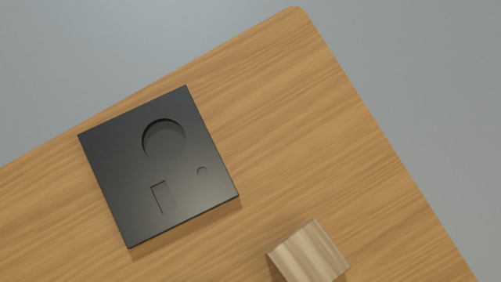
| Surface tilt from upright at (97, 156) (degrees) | 90 |
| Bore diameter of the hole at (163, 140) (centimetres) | 3 |
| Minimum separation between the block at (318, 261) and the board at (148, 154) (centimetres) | 4 |
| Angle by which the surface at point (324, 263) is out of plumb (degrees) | 90 |
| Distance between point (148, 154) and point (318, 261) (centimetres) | 13 |
